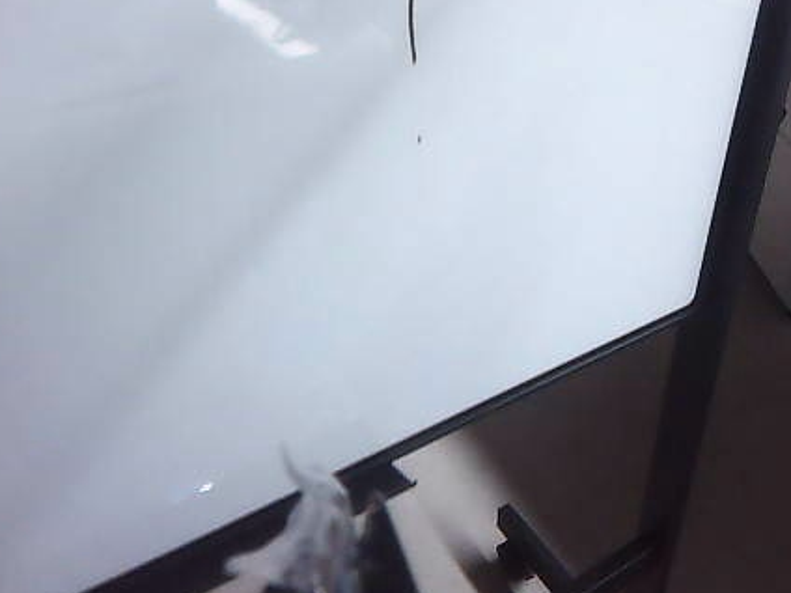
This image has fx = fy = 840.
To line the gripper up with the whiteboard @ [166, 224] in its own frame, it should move 126mm to the left and 140mm down.
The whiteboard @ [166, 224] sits 348mm from the gripper's fingertips.
